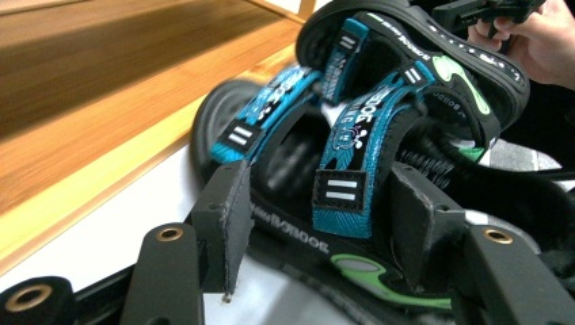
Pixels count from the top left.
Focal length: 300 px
the teal strap @ (353, 168) distance to camera ... 8.9 cm
excess range of pixel (42, 29) relative to pixel (372, 215) ... 15.5 cm
pixel (255, 243) → the teal strap @ (353, 168) length ... 7.9 cm
more distant: pixel (171, 98) or pixel (255, 243) ... Pixel (171, 98)
pixel (54, 23) depth (from camera) ... 25.2 cm
closer: pixel (423, 144) or pixel (46, 171) ... Pixel (423, 144)
line length pixel (423, 144) to pixel (46, 171) ... 19.0 cm
